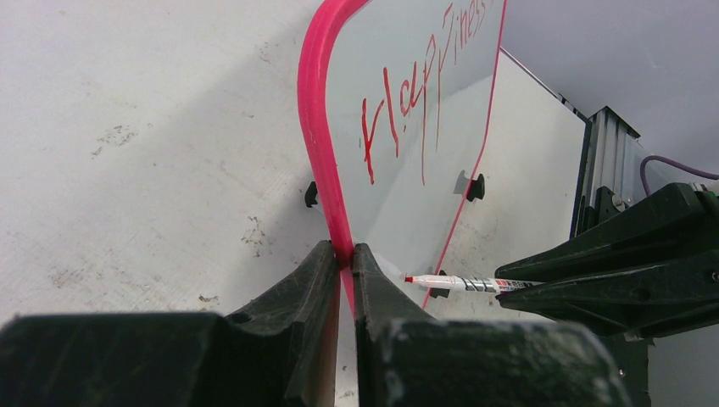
The spot at (454,284) is at a depth of 24.5cm.
Going straight from the spot at (276,38) to the spot at (395,262) covers 32.5cm.
The depth of the spot at (54,275) is 25.0cm.
Of the spot at (119,309) and the spot at (617,294), the one sitting further away is the spot at (119,309).
distance from the spot at (54,275) to the spot at (119,309) is roughly 4.8cm
